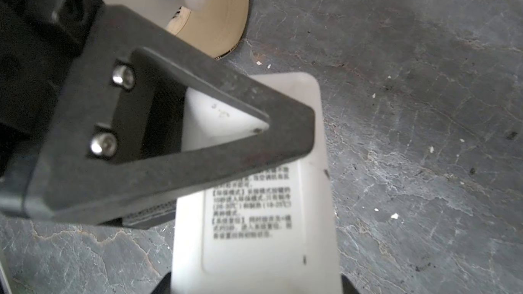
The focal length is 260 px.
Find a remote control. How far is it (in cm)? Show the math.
Position in the image: (253, 259)
Edges: (175, 220), (334, 220)
Apparent size = 334 - 175 = 159 px
Actual size ≈ 5.1 cm
Distance = focal length · actual size / apparent size = 260 · 5.1 / 159 = 8.3 cm
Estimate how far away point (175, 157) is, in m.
0.08
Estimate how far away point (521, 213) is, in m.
0.22
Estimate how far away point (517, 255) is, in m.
0.21
